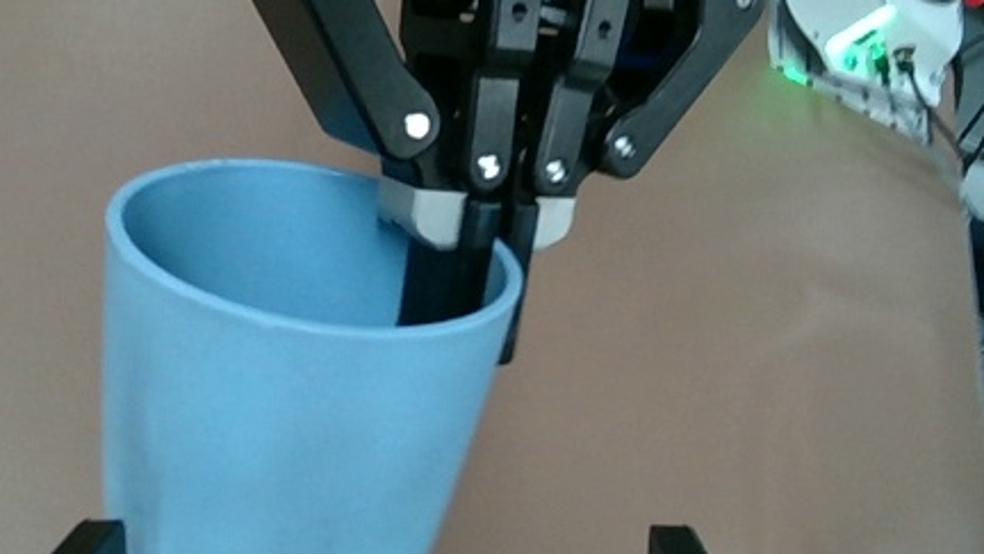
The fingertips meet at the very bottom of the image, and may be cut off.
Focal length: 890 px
**What advance is still needed to bring the fingertips level with the light-blue cup? In mm, please.**
12

**Whether the light-blue cup is to the gripper's right.**
No

